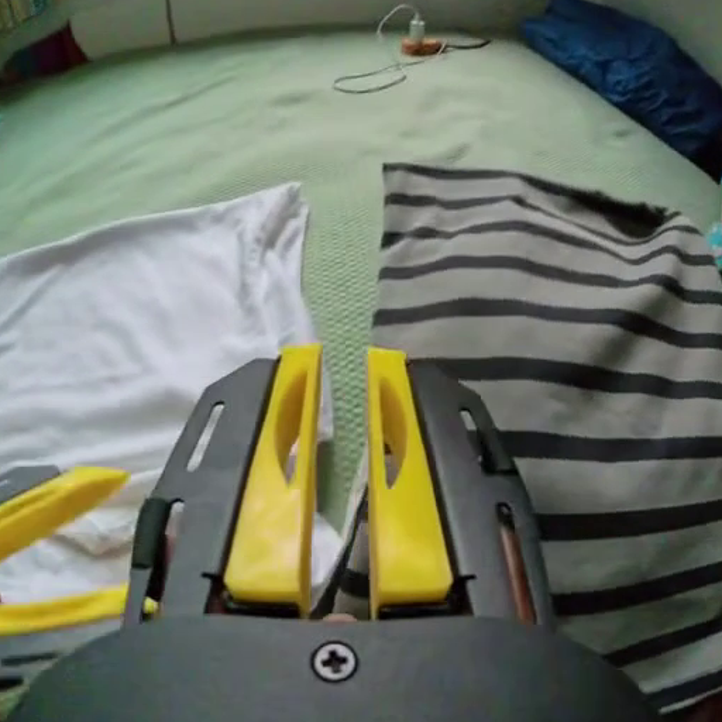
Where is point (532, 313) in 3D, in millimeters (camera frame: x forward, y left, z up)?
(209, -96, 26)

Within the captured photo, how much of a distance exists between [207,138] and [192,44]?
88.1 cm

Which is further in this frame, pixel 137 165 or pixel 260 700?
pixel 137 165

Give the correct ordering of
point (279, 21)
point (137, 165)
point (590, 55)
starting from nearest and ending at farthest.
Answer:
point (137, 165), point (590, 55), point (279, 21)

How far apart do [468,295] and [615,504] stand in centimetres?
13.8

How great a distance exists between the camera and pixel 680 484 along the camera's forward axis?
168 mm

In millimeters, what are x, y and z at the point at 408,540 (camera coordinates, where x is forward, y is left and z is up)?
(67, -9, -32)

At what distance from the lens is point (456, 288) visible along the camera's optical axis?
0.752 feet

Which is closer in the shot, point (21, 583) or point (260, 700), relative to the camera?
point (260, 700)

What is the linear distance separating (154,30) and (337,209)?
134.5cm

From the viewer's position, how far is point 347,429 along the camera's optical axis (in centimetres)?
29.3

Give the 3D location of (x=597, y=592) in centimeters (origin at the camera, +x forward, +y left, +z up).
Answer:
(15.2, -11.5, -11.1)

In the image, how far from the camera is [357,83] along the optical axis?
2.332ft

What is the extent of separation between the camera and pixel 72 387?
307 mm

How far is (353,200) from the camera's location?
0.448 metres

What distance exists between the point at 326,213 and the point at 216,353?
21.0cm

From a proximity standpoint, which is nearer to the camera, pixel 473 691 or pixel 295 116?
pixel 473 691

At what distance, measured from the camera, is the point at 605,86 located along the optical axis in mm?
757

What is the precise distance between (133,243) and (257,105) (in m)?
0.434

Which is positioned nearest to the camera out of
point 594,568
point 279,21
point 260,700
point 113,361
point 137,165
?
point 260,700

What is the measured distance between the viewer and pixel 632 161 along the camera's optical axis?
57.9cm

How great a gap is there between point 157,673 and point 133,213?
1.756ft

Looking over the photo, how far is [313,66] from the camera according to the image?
2.570 feet
